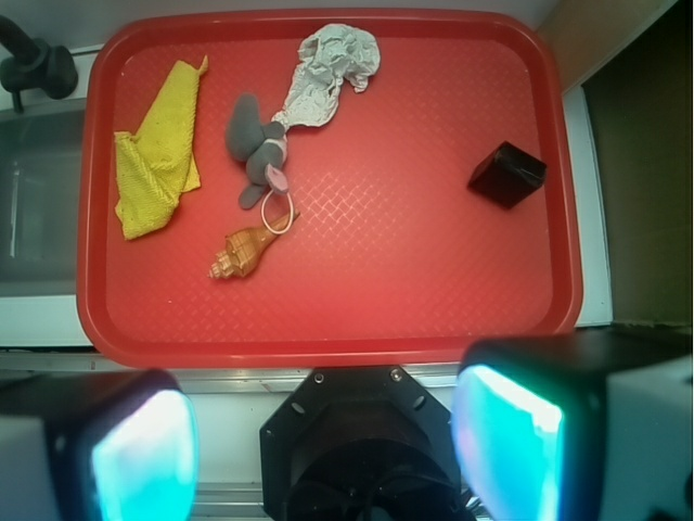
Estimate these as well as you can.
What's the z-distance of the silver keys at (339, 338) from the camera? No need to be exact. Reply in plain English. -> I don't see the silver keys anywhere in the frame.
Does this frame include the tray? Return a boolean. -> True
